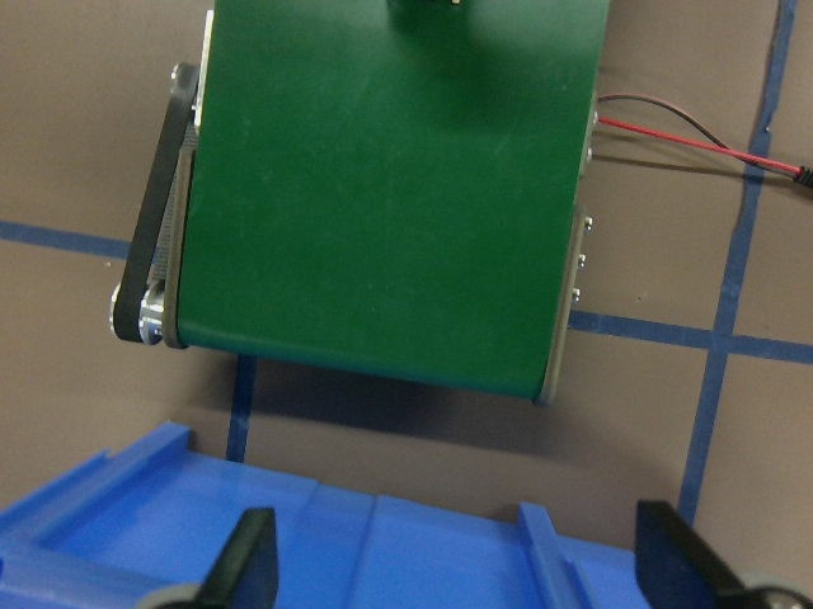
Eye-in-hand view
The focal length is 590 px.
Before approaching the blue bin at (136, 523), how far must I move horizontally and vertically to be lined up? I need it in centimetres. 11.7 to the left, 3.4 down
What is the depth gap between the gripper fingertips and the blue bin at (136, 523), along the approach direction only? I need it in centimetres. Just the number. 6.4
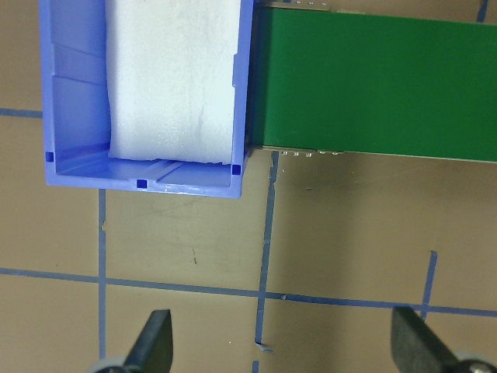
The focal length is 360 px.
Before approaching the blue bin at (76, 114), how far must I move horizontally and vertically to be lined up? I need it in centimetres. 20.5 to the left, 11.0 up
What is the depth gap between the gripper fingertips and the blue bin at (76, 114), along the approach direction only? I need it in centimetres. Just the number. 24.7
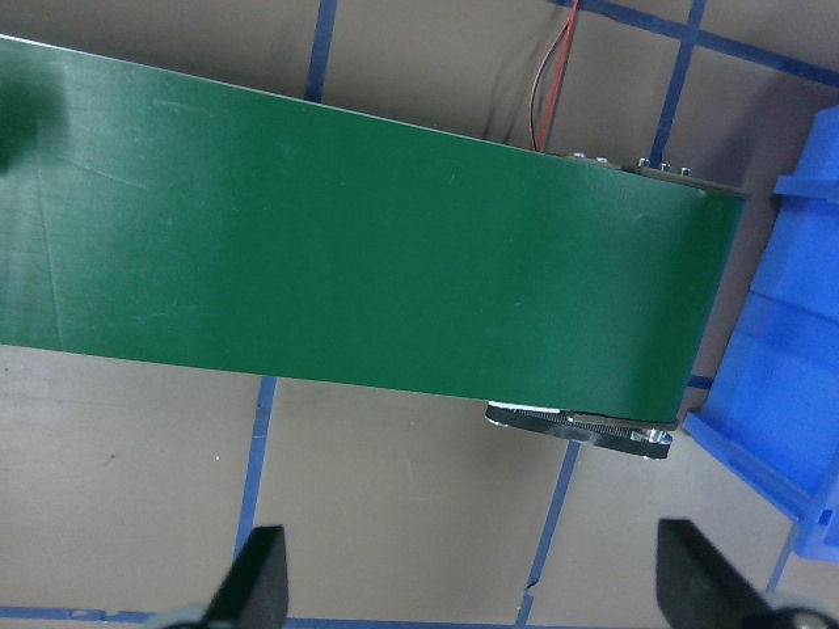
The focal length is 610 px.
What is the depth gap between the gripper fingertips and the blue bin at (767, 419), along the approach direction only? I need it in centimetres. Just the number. 25.9
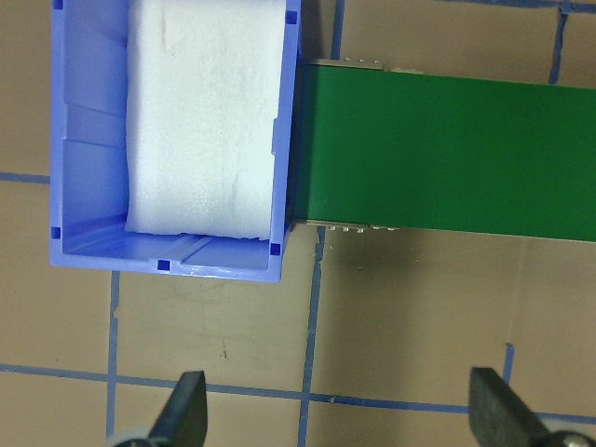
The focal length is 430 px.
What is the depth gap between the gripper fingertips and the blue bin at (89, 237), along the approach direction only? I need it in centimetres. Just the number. 25.5
